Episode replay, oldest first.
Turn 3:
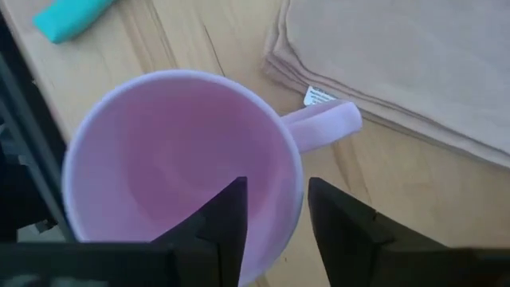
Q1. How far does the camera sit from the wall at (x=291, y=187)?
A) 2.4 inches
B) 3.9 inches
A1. B)

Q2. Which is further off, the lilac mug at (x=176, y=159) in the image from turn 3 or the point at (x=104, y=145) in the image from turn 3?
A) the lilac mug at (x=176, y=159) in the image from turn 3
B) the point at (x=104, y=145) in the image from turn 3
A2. A)

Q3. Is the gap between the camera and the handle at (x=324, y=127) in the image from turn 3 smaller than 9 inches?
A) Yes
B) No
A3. A)

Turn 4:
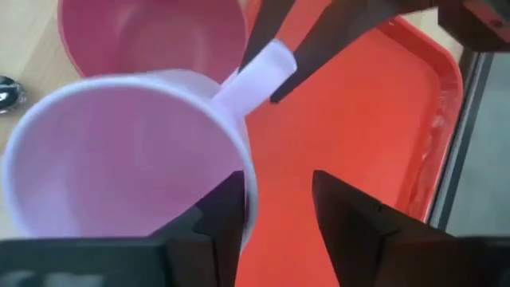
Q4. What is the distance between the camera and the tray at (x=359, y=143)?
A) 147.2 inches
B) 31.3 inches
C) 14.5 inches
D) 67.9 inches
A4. C)

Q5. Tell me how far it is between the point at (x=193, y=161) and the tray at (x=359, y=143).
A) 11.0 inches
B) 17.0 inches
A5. A)

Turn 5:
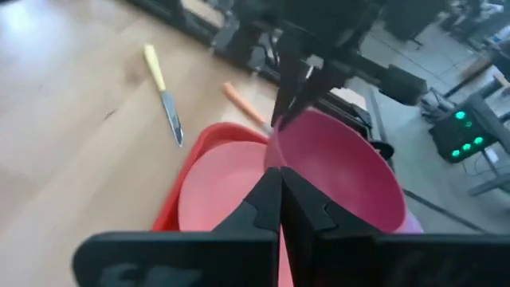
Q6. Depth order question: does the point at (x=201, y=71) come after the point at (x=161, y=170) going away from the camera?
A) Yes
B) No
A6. A)

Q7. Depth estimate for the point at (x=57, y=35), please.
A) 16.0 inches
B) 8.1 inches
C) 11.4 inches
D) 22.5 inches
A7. A)

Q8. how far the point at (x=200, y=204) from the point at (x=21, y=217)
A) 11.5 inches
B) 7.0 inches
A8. B)

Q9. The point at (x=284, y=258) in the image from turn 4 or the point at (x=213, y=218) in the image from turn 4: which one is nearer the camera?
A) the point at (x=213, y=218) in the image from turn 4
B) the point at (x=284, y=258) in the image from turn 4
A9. A)

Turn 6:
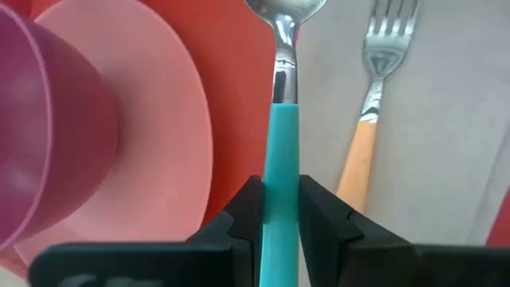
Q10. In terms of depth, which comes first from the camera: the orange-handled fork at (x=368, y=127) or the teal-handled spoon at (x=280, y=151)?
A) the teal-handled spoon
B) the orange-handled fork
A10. A)

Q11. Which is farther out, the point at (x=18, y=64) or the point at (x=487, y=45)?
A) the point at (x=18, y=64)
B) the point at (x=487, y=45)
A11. A)

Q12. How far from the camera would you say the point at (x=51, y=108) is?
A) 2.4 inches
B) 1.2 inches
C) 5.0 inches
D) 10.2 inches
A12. C)

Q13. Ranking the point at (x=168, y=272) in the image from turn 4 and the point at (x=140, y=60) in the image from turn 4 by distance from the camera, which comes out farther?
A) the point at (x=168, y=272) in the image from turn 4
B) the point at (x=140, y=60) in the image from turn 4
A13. B)

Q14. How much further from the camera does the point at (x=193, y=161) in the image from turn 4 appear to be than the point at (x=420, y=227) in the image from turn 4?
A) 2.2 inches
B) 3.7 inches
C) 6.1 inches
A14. B)

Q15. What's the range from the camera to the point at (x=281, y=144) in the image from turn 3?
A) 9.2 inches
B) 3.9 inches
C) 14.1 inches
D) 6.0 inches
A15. B)

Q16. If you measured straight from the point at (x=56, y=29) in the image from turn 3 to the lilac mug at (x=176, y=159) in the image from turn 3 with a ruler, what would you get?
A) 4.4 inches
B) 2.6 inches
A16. A)

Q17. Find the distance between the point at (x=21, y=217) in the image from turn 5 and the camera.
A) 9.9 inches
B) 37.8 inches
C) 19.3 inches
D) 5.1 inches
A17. A)

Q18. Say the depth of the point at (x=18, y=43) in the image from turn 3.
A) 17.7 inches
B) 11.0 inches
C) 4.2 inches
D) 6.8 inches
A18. D)

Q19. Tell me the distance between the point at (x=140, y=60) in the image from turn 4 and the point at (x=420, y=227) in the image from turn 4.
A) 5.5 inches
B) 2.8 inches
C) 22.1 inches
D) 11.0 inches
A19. D)

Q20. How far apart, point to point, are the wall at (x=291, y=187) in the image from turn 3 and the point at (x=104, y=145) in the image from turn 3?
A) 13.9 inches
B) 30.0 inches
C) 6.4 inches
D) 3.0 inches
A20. D)

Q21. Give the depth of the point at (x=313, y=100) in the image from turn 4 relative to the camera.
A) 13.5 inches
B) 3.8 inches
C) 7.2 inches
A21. A)

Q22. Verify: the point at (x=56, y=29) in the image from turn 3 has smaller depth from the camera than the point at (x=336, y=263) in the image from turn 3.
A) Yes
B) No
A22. B)

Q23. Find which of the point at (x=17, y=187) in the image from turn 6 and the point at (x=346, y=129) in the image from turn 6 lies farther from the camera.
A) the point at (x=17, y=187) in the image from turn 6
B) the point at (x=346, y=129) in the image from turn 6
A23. A)

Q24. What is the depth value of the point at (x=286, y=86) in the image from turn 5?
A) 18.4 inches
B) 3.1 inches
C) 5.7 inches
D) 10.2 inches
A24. D)

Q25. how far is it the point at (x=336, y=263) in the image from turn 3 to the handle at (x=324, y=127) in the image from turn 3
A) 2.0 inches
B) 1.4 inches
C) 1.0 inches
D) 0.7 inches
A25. A)

